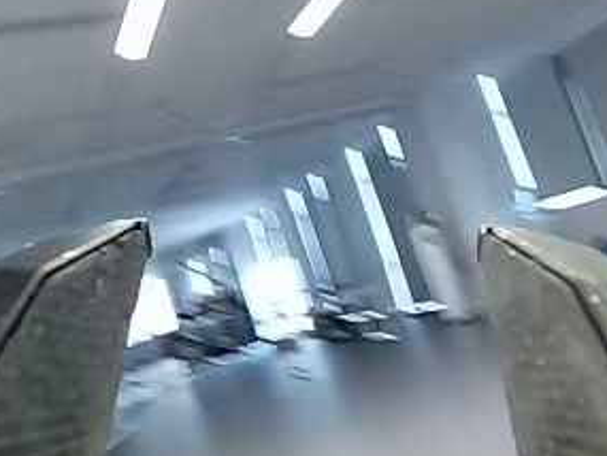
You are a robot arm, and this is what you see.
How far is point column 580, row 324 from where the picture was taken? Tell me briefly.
Roughly 66 mm.
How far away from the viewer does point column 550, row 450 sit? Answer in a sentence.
That's 72 mm.
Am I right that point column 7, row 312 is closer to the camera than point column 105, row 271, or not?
Yes
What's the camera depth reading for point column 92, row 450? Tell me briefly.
Approximately 84 mm.
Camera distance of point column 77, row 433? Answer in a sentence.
Its depth is about 79 mm.
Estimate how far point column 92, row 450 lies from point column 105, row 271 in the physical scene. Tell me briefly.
About 23 mm, straight-line.
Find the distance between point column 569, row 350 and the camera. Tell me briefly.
68 mm.
